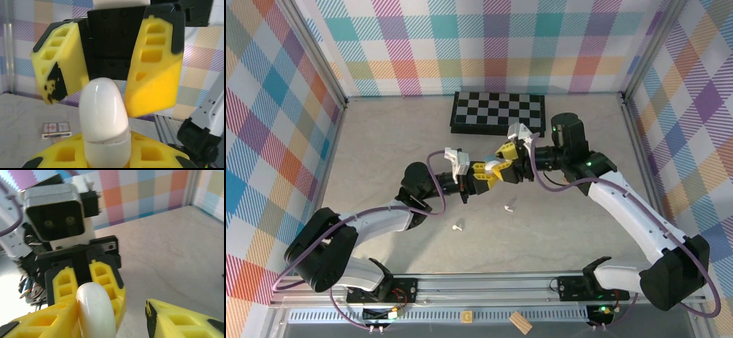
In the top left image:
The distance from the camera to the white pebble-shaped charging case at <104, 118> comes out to 57 millimeters.
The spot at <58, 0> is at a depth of 624 millimeters.
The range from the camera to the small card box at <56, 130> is 472 millimeters.
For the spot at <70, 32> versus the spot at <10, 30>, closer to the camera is the spot at <70, 32>.
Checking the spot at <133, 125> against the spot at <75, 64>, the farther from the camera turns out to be the spot at <133, 125>.
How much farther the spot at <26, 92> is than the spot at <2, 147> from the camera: 372 millimeters.
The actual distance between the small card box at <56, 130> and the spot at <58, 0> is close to 531 millimeters.
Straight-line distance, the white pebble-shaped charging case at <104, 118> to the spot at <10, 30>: 800 millimeters.
